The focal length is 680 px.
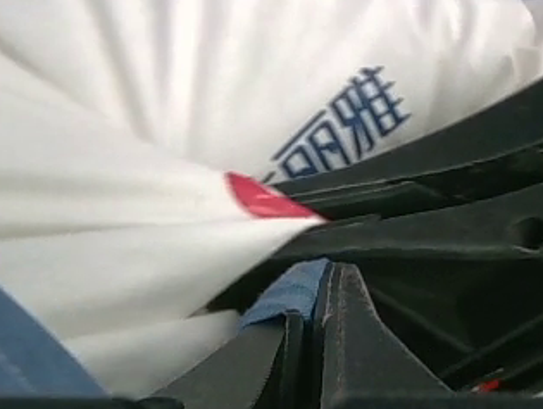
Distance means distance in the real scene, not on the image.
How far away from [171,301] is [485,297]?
3.11 inches

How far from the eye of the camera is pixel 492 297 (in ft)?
0.557

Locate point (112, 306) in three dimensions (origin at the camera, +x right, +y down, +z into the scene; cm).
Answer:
(-3.4, 2.2, 15.4)

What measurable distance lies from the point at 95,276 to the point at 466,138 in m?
0.095

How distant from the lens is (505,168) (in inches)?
6.39

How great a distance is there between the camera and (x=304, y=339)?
10.0 cm

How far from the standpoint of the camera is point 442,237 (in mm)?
154

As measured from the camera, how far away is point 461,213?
0.515 ft

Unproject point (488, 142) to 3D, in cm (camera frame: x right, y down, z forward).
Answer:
(5.5, -1.6, 16.5)

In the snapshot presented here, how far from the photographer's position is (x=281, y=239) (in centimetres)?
15.6

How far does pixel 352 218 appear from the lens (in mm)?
163

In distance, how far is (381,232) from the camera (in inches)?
6.17

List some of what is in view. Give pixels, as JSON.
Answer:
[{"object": "pillow", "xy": [106, 47]}]
